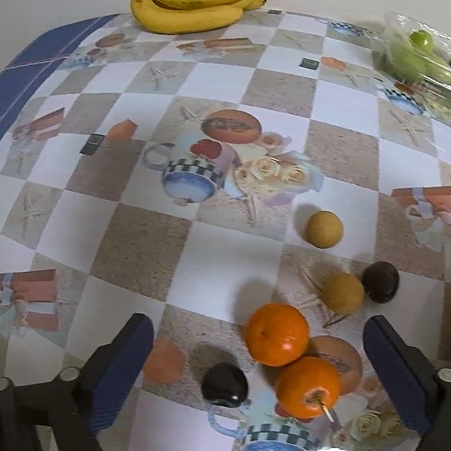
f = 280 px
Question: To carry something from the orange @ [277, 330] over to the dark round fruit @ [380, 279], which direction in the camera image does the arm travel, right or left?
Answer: Right.

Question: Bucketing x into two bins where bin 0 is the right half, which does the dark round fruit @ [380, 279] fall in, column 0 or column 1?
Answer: Column 0.

